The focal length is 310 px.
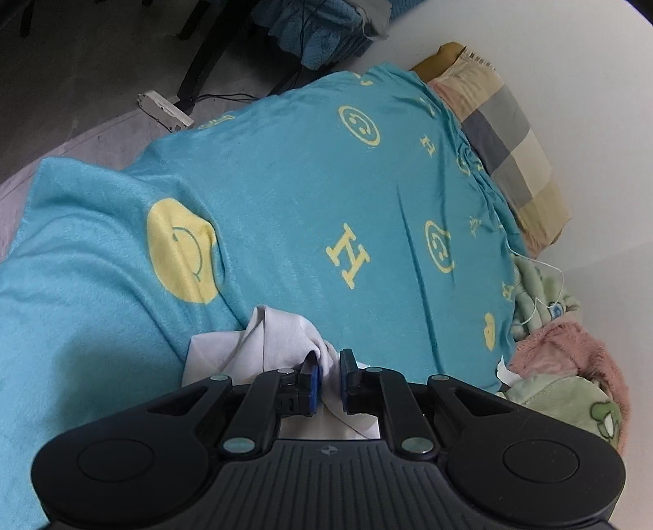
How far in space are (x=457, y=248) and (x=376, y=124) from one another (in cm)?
23.1

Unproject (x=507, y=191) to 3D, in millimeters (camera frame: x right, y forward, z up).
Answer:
(535, 772, 283)

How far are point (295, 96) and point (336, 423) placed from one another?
1.241ft

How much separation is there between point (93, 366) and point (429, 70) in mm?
1073

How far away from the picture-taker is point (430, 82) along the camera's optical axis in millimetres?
704

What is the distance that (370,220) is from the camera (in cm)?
32.1

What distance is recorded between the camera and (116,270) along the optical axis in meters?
0.142

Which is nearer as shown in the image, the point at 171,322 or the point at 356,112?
the point at 171,322

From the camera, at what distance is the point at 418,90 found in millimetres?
632

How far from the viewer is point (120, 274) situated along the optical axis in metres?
0.143

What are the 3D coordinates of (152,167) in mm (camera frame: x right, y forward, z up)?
(-138, 195, 91)

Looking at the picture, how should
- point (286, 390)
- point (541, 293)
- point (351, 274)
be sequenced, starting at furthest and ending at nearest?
point (541, 293) → point (351, 274) → point (286, 390)

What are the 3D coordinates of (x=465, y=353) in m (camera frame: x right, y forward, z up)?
(0.184, 0.377, -0.094)

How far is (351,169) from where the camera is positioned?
32.9 cm

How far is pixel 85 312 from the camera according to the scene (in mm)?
129

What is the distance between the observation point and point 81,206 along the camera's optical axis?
150mm

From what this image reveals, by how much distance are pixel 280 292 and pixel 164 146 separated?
0.168m

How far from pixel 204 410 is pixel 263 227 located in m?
0.174

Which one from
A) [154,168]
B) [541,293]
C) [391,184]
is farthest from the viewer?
[541,293]

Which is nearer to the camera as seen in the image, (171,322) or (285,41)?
(171,322)

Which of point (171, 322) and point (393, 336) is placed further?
point (393, 336)

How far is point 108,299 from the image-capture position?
0.139 m

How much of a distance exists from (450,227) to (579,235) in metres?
1.067
